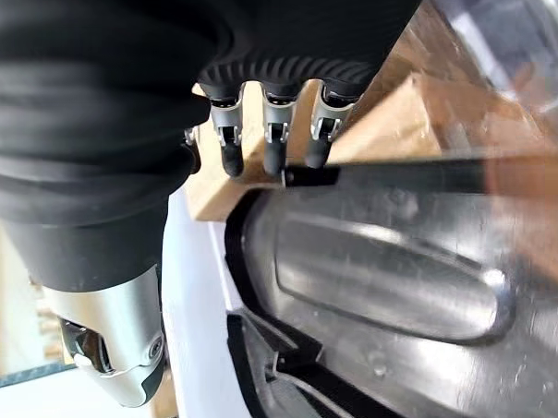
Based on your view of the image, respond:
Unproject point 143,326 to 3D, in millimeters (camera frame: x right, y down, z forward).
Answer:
(-37, 32, 78)

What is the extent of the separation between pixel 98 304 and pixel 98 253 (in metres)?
0.015

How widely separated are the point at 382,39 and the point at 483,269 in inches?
4.71

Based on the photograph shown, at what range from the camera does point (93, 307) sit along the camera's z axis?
6.8 centimetres

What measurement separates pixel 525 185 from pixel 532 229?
20 millimetres

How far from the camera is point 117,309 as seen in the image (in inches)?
2.78

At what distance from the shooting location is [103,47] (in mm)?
42

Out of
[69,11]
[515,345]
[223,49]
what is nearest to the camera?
[69,11]

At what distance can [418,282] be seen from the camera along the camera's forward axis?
0.159 meters

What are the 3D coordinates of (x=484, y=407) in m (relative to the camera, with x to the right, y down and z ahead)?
(0.093, 0.090, 0.132)

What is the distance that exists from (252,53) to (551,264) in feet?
0.468

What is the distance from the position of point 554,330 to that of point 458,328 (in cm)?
3.5

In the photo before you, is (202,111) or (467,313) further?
(467,313)

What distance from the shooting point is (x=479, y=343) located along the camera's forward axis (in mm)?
136

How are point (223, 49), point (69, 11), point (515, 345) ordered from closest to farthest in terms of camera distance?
point (69, 11)
point (223, 49)
point (515, 345)

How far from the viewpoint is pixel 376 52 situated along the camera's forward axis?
0.078 metres

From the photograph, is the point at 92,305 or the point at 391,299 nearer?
the point at 92,305

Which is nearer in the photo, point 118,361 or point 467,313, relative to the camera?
point 118,361

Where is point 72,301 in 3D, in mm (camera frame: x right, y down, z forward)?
(-49, 22, 66)

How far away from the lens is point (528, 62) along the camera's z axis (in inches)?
7.02

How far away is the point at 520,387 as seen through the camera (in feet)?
0.407

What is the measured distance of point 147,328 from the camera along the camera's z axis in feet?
0.259

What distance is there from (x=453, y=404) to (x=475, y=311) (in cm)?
4.7
